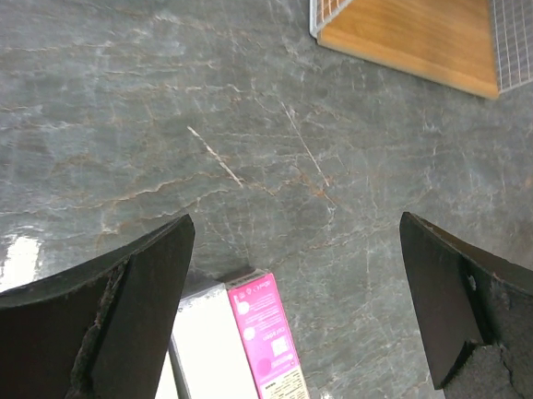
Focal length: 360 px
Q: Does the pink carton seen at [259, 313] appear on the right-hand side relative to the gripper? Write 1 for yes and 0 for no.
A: 0
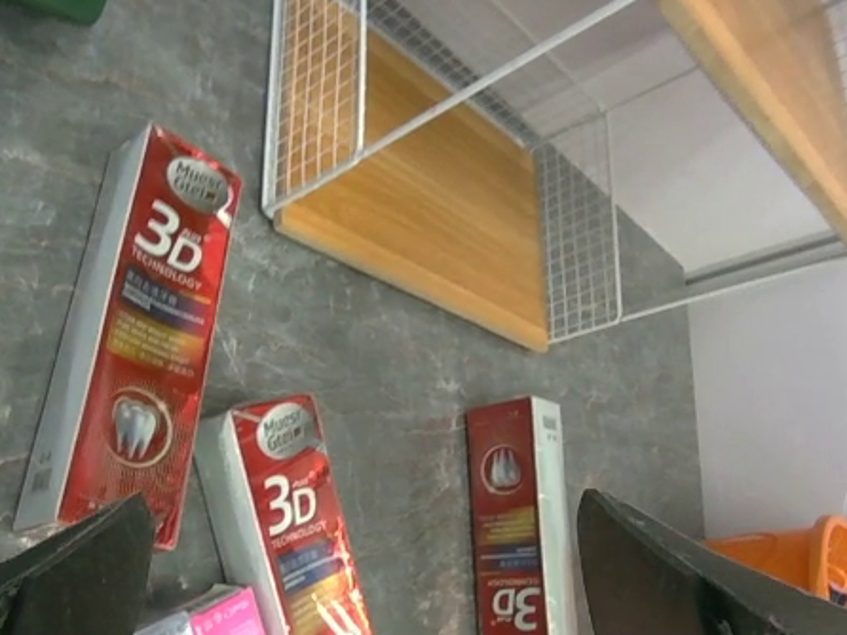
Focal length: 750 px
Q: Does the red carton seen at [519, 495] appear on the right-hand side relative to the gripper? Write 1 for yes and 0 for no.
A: 1
